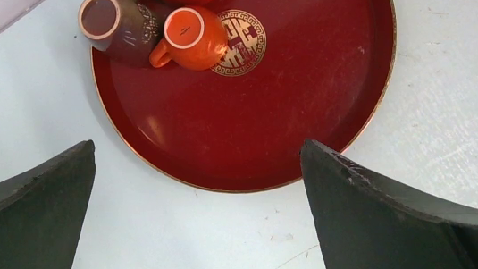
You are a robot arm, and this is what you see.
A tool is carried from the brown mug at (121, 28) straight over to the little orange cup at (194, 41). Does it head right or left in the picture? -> right
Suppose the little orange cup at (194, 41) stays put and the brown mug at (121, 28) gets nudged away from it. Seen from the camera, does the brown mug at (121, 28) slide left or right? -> left
